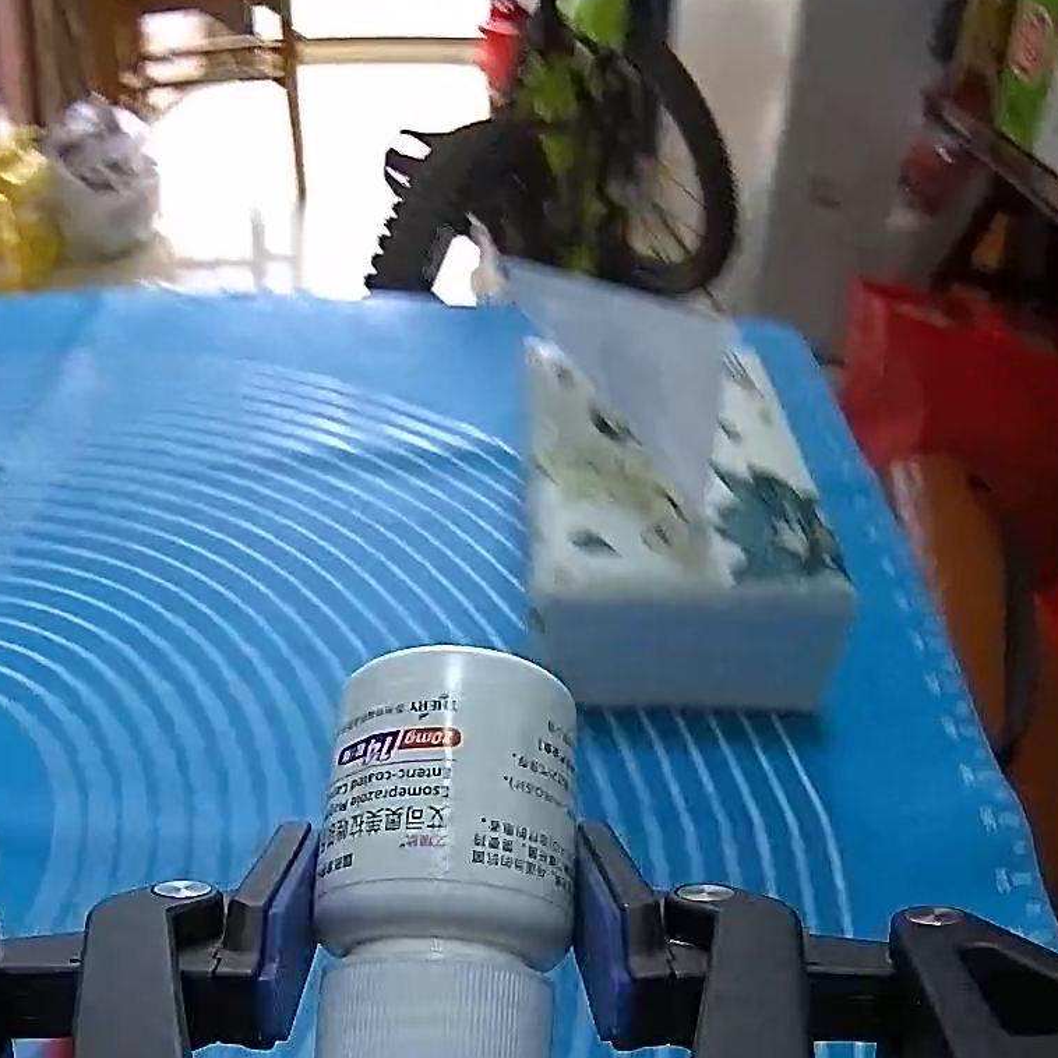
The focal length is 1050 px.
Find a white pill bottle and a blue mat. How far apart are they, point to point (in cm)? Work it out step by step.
White pill bottle: at (444, 803), depth ≈ 12.0 cm
Blue mat: at (119, 524), depth ≈ 37.3 cm
Difference in the image plane ≈ 13.3 cm
Depth difference = 37.3 - 12.0 = 25.3 cm
Straight-line distance = sqrt(difference in the image plane^2 + depth difference^2) = sqrt(13.3^2 + 25.3^2) = 28.6 cm
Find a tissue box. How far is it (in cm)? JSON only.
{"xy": [674, 539], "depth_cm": 28.6}
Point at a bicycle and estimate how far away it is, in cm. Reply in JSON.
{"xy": [565, 92], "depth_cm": 85.4}
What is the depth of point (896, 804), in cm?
28.4
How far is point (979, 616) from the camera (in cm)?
55.8
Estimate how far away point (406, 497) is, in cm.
38.8
